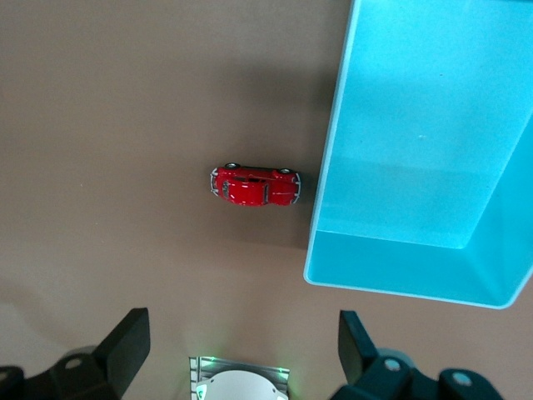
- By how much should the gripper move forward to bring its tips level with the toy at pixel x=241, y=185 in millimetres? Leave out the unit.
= 234
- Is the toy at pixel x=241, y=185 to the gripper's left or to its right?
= left
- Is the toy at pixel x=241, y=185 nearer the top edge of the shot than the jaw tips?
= yes
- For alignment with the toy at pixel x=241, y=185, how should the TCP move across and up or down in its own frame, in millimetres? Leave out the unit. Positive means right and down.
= -19, -52
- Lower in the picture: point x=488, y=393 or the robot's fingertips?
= point x=488, y=393
